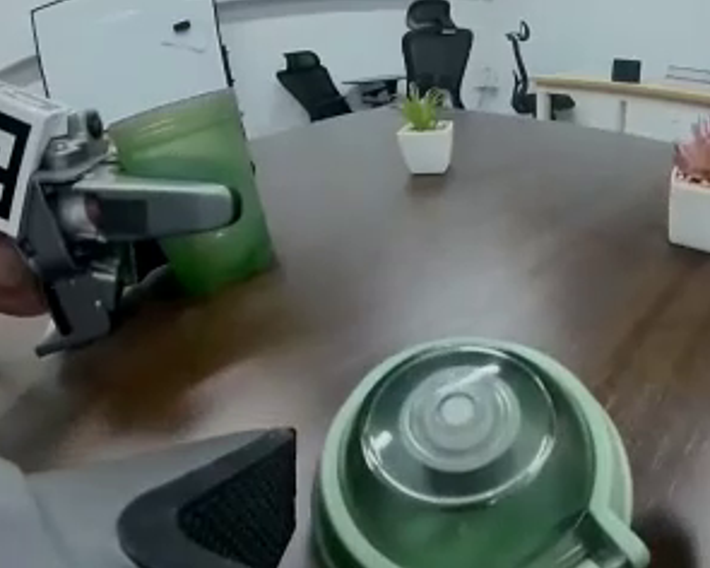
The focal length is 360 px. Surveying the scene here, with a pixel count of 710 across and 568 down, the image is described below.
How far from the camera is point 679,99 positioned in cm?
85.8

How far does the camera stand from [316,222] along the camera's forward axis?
1.069ft

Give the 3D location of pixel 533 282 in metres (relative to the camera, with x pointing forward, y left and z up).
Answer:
(0.183, -0.096, 0.000)

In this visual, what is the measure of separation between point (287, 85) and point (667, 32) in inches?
122.79

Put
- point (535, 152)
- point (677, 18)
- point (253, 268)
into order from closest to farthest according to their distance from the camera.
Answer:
point (253, 268) → point (535, 152) → point (677, 18)

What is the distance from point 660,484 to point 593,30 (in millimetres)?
3840

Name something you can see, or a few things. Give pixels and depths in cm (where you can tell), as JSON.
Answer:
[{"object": "cup", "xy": [232, 256], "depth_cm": 26.6}, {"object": "lid", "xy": [472, 497]}]

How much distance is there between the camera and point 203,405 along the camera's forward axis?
17.8 cm

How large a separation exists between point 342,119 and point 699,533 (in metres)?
0.917

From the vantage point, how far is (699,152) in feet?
0.467

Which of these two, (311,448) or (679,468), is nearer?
(679,468)

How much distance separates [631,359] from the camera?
122mm

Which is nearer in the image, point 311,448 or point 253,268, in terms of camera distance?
point 311,448

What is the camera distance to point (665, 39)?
1.824 metres

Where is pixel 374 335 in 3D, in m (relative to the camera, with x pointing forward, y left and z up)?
(0.186, -0.009, -0.026)

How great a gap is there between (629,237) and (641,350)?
112 millimetres

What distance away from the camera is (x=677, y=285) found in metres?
0.145

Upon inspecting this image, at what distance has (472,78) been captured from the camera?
11.710 ft
